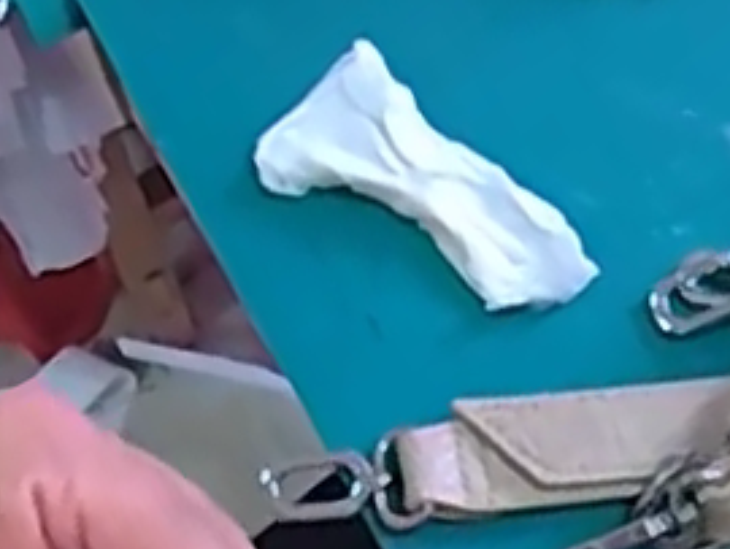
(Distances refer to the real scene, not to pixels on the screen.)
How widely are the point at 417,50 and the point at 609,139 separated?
6.2cm

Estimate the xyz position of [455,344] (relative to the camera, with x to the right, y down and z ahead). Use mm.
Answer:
(24, 19, 402)

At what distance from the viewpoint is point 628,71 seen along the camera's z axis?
436 millimetres

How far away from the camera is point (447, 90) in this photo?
0.43 meters

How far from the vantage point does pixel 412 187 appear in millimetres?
413

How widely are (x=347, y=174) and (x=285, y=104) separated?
33mm

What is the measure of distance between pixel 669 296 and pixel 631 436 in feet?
0.15

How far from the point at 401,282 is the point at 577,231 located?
5.0 cm

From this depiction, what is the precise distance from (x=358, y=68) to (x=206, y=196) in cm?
5.6

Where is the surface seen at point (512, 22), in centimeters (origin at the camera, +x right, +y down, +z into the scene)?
(4.4, -7.5, 44.6)

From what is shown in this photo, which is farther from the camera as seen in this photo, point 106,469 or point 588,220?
point 588,220

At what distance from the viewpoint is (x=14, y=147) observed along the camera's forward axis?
2.090 feet

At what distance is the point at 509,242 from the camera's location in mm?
406

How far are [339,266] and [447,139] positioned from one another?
0.05 metres

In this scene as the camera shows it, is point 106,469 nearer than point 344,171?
Yes

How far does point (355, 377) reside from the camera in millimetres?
403

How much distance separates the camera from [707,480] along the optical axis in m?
0.34

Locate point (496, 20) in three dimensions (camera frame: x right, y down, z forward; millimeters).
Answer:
(39, -76, 446)

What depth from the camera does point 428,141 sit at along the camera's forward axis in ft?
1.39

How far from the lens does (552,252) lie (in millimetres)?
404
